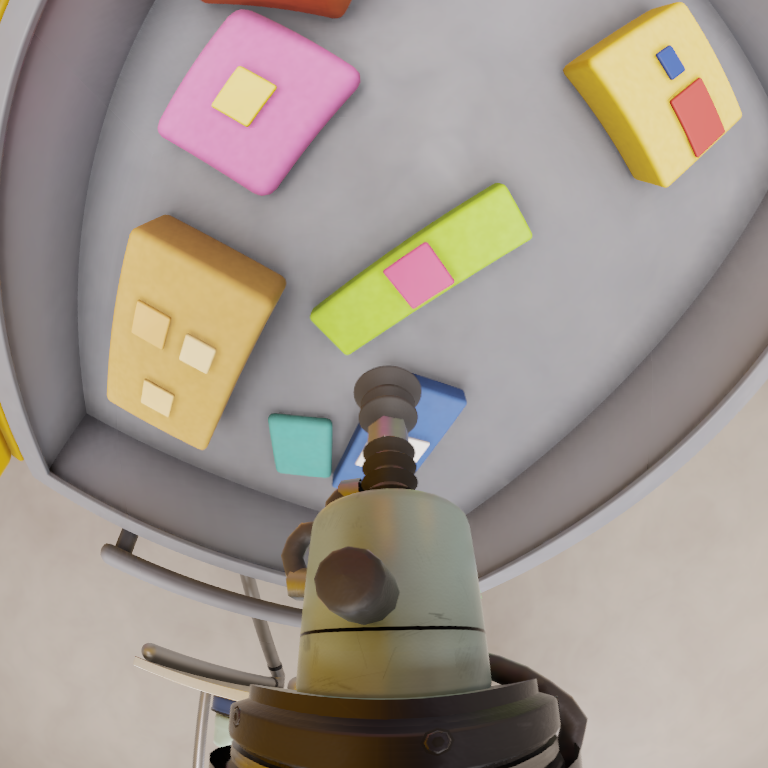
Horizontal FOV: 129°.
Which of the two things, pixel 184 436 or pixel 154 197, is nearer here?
pixel 154 197

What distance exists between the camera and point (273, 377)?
23.0 cm

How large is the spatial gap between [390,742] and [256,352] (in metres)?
0.220

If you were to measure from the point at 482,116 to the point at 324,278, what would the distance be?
0.411ft

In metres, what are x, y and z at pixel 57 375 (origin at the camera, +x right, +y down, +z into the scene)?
(-0.261, -0.007, 0.184)

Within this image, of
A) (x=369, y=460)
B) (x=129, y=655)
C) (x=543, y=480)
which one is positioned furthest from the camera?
(x=129, y=655)

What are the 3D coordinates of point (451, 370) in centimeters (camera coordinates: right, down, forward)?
(4.6, -0.9, 22.8)

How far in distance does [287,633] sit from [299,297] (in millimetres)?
2322

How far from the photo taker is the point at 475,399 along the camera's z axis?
24.5cm

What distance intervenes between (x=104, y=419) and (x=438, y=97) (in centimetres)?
37.7

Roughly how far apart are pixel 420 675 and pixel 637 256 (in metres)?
0.245

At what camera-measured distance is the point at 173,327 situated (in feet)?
0.525

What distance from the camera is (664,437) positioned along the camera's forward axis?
183mm

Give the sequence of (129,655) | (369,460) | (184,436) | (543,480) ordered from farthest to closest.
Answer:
(129,655) → (543,480) → (184,436) → (369,460)

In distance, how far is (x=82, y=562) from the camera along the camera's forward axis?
4.176 feet

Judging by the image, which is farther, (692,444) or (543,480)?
(543,480)

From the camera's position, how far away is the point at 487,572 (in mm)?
283

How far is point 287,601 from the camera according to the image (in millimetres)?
1893

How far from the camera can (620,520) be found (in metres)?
1.517

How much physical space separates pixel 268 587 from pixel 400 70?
8.071 feet

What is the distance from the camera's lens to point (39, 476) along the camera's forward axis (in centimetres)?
19.1

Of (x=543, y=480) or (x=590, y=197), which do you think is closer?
(x=590, y=197)

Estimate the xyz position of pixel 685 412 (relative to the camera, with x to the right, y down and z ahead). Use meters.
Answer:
(0.212, 0.020, 0.173)
